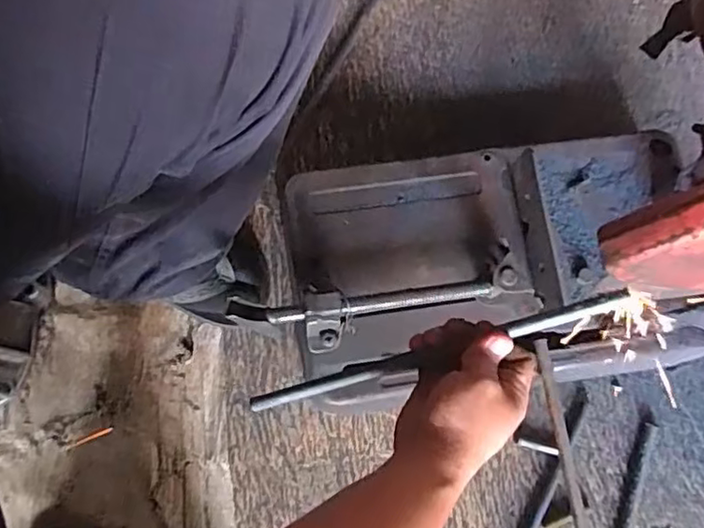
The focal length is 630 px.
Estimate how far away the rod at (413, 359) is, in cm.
48.1
